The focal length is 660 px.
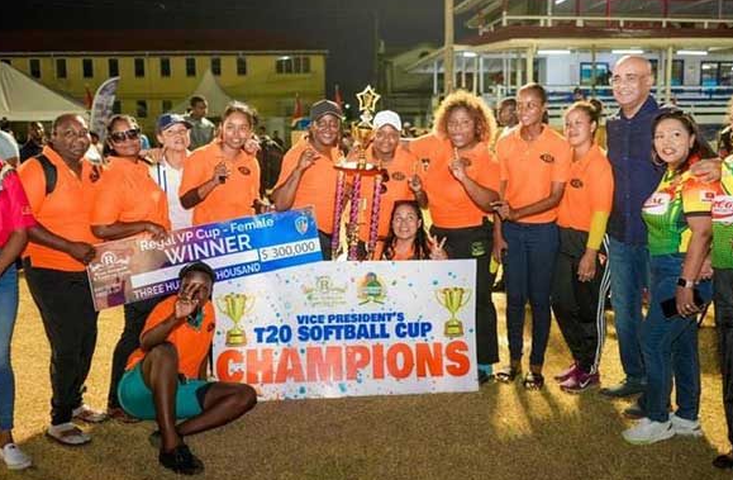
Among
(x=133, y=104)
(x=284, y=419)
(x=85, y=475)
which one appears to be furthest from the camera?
(x=133, y=104)

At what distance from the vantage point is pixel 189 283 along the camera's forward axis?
4198 millimetres

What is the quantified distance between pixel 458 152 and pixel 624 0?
2399cm

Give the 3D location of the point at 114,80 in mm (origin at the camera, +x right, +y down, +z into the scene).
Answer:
(-2385, -1514, 6317)

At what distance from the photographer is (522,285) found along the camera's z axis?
5475 millimetres

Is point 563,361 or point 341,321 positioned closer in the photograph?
point 341,321

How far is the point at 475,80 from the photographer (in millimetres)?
23933

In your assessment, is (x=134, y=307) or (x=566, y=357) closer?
(x=134, y=307)

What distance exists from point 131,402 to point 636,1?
87.6ft

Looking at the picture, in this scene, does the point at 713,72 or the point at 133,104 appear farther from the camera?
the point at 133,104

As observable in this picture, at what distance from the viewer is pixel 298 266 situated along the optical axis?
5168 mm

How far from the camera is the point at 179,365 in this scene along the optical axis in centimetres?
441

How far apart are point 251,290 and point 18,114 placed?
1581cm

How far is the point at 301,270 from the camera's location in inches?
203

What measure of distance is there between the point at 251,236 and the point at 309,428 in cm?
148

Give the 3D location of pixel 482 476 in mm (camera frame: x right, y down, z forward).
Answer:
(713, 1445, 4085)

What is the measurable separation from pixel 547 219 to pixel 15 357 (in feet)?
16.5

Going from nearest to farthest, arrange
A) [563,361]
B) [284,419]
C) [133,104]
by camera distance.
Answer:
[284,419]
[563,361]
[133,104]

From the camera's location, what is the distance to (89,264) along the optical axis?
4.49m

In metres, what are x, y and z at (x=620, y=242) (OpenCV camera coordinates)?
(1.86, 0.02, 4.80)

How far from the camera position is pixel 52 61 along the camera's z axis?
46541 mm

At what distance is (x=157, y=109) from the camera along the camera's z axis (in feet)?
155

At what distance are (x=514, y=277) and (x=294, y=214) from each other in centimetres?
188
